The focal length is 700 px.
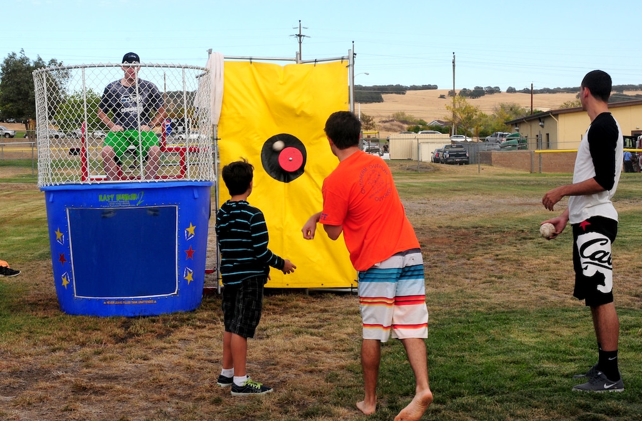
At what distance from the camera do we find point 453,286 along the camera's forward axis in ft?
27.7

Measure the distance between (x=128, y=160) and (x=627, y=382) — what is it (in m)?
4.78

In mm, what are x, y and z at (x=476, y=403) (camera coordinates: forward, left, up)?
(4356, -972, -1202)

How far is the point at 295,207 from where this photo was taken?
8.05m

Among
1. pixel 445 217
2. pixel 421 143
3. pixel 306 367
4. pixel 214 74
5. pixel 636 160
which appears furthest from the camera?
pixel 421 143

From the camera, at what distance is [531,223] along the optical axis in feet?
46.3

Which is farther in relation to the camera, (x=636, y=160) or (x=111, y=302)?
(x=636, y=160)

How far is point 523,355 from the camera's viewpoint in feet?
17.6

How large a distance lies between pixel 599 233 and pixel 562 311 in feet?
8.36

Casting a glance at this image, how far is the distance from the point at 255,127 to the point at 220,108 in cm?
44

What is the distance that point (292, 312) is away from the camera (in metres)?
7.36

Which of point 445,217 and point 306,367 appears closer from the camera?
point 306,367

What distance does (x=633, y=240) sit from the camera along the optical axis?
449 inches

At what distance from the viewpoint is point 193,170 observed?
23.5ft

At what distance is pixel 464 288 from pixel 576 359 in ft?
9.94

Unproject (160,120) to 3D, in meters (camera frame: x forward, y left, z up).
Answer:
(6.88, 1.58, 0.88)

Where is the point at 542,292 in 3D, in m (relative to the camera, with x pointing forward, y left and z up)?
(7.88, -2.50, -0.93)

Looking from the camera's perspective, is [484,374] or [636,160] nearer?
[484,374]

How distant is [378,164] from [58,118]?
410 cm

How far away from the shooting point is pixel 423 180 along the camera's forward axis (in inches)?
1216

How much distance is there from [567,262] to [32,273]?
735cm

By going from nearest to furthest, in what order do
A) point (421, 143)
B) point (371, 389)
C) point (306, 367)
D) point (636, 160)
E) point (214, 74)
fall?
point (371, 389), point (306, 367), point (214, 74), point (636, 160), point (421, 143)

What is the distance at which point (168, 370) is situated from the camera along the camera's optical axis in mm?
5288
